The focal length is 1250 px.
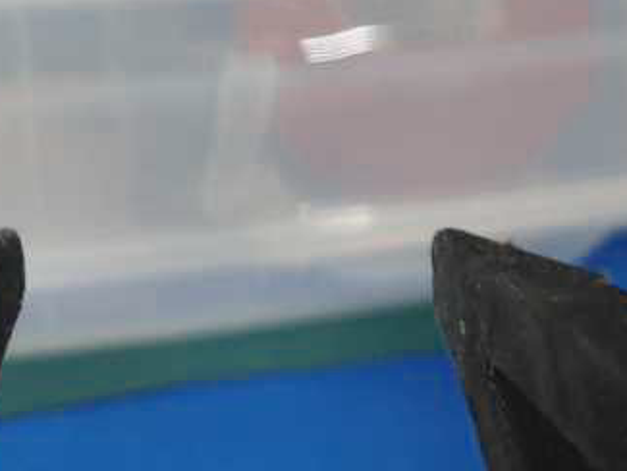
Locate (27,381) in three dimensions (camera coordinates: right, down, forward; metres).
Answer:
(-0.070, 0.036, 0.303)

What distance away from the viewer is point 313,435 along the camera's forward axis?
306mm

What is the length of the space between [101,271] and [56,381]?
0.072 metres

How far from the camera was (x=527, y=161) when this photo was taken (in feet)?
0.866

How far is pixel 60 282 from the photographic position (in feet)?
0.779

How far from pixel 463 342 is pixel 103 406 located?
17.5 cm

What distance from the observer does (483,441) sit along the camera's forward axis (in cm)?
13.9

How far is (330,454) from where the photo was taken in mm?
305

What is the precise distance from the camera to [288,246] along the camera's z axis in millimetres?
255

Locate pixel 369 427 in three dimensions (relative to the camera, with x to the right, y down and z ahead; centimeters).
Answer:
(1.4, 4.7, 30.8)

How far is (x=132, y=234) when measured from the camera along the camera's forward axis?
25.2 centimetres

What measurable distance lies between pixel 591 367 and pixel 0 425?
8.65 inches

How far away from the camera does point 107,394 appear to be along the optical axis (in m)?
0.304

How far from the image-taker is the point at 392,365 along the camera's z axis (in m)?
0.315

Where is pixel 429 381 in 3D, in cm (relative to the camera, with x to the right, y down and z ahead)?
(2.9, 3.6, 31.5)
